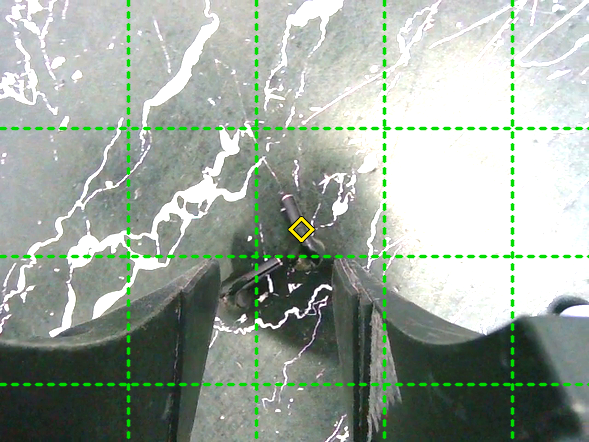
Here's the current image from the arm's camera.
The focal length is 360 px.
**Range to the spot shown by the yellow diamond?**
0.159m

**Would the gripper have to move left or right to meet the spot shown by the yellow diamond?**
right

